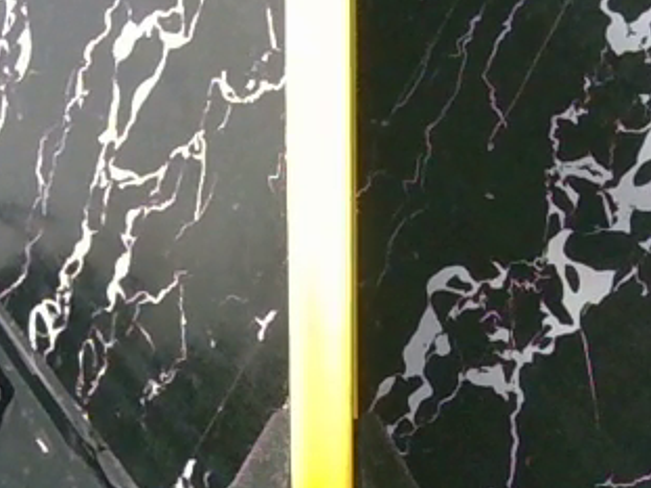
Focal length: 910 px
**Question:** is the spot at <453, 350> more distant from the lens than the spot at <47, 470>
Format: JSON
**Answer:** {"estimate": false}

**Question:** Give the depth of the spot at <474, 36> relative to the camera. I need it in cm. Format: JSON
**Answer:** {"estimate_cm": 33.3}

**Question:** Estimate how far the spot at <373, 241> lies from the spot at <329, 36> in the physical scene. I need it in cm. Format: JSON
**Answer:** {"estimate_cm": 27.7}

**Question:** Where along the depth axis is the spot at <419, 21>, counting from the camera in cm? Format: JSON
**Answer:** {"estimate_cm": 34.8}

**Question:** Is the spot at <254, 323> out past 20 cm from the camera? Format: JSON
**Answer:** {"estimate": true}

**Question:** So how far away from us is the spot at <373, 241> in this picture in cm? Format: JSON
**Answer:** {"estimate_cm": 36.6}

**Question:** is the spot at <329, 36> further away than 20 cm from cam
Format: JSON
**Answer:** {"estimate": false}

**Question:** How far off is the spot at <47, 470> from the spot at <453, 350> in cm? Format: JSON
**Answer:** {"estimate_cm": 29.3}

